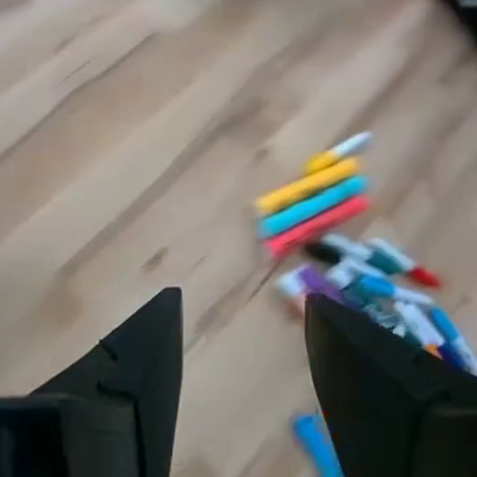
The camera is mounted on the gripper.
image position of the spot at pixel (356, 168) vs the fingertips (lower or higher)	higher
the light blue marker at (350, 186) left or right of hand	right
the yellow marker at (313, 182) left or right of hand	right
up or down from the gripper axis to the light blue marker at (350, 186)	down
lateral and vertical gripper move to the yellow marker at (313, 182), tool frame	8.5 cm to the right, 4.2 cm down
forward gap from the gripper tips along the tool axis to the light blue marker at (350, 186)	32.2 cm
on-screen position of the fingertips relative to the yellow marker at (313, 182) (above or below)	below
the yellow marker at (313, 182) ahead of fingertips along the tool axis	30.9 cm
